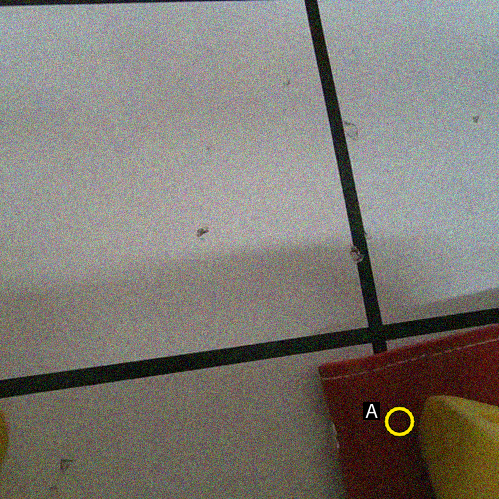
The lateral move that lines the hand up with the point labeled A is 4 cm right.
